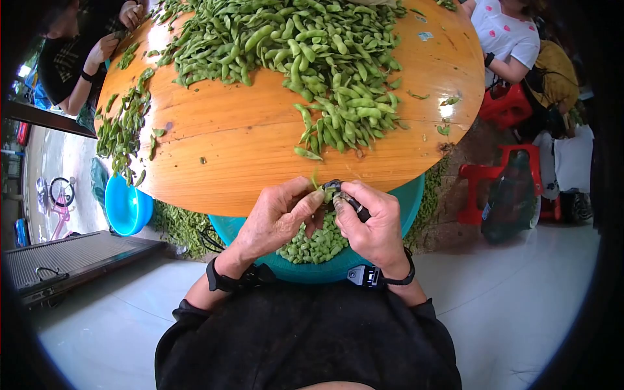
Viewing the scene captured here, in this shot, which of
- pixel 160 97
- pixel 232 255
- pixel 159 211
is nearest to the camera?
pixel 232 255

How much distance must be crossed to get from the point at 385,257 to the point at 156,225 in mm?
1341

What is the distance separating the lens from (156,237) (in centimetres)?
102.6

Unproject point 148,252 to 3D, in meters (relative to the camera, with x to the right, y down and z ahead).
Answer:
(-1.032, 0.463, 0.993)

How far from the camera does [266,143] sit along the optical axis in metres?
0.291

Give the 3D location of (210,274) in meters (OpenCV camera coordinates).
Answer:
(-0.130, 0.129, 0.242)

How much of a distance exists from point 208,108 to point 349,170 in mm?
251

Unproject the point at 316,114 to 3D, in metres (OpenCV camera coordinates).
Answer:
(0.022, -0.105, 0.287)

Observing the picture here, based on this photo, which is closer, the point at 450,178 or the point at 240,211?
the point at 240,211

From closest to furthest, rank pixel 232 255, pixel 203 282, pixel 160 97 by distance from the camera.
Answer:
pixel 232 255 < pixel 203 282 < pixel 160 97

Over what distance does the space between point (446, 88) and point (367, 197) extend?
302 mm

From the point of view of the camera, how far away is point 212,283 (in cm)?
23.4

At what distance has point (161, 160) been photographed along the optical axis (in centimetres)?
28.9

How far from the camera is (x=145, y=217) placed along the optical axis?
89.0 cm

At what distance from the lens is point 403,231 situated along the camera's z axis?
12.74 inches

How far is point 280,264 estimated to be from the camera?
338mm

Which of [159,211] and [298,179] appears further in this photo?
[159,211]

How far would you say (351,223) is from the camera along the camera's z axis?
0.708ft

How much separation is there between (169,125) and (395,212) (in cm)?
37.9

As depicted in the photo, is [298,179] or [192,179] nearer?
[298,179]

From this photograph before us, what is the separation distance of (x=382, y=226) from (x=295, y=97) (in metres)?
0.222

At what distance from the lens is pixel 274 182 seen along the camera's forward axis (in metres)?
0.292

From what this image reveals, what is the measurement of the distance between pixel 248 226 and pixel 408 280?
0.768ft
